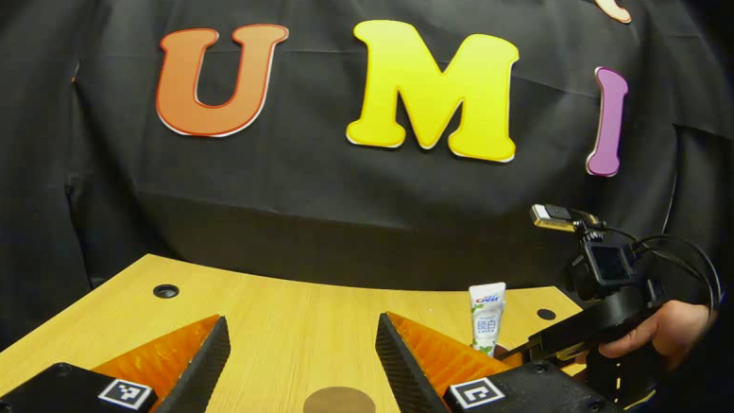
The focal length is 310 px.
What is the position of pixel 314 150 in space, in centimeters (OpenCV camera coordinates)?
(-10.3, -12.6, 58.2)

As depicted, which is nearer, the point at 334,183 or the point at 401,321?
the point at 401,321

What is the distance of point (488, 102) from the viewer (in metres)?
0.564

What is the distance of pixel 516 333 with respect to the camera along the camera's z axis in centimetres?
53.3

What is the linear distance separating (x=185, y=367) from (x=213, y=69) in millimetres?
641

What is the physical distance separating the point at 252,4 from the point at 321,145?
1.347 feet

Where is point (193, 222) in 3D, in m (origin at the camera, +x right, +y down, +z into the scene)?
(-0.376, 0.043, 0.580)

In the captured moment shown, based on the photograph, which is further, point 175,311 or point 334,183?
point 334,183

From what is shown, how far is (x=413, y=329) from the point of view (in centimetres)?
13.2

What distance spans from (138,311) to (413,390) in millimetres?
528

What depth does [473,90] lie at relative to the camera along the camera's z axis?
558 millimetres

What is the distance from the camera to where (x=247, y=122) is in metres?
0.553

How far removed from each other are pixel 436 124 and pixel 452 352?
549mm

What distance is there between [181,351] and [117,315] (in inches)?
18.09

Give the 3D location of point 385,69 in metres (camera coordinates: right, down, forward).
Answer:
(0.049, -0.311, 0.555)

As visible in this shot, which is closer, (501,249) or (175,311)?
(175,311)

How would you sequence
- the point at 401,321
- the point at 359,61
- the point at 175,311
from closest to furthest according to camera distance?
the point at 401,321 < the point at 175,311 < the point at 359,61

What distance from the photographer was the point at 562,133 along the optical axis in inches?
22.96

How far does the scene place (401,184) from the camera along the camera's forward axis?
613 mm

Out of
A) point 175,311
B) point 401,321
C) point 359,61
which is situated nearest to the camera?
point 401,321

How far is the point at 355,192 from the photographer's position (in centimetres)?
61.2

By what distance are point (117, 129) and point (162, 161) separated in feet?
0.516

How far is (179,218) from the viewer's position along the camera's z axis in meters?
0.573
